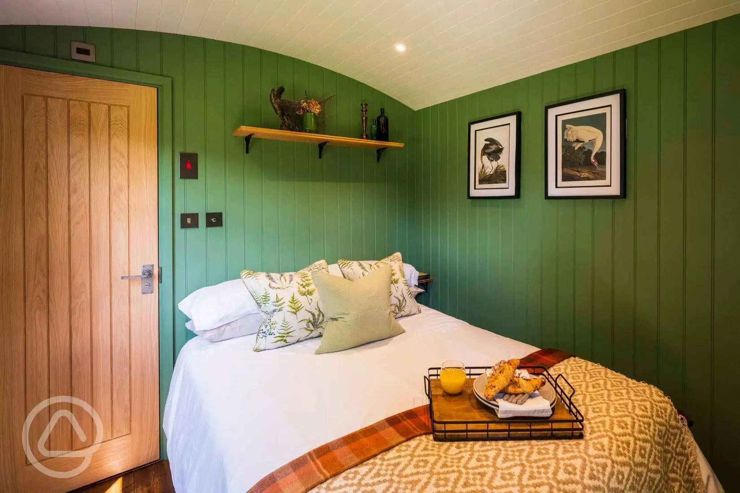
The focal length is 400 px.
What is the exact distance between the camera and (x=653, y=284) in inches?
80.7

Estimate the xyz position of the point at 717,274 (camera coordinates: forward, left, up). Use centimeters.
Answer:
(184, -159, -13)

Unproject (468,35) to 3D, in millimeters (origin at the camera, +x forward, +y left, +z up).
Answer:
(2229, -544, 1168)

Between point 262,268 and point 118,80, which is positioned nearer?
point 118,80

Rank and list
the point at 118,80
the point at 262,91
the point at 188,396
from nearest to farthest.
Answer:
the point at 188,396 < the point at 118,80 < the point at 262,91

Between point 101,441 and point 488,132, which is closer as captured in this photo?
point 101,441

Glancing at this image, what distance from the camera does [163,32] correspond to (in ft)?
7.54

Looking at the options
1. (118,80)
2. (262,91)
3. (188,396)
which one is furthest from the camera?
(262,91)

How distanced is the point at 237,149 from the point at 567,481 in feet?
7.78

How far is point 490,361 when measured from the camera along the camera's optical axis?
188cm

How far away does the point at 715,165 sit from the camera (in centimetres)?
183

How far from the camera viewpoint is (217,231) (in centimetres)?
252

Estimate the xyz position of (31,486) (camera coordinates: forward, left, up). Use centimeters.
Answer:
(208, 174, -124)

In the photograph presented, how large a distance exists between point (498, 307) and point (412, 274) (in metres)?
0.65

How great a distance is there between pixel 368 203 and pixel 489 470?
2.29 m

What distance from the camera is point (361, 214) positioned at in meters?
3.12

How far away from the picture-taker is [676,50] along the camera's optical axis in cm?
192

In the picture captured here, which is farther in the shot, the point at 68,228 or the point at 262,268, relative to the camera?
the point at 262,268

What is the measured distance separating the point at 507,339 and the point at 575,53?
1.62m

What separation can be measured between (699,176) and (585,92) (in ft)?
2.44

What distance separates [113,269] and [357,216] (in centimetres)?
162

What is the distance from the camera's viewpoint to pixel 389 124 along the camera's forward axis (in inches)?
128

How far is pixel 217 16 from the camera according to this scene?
85.0 inches
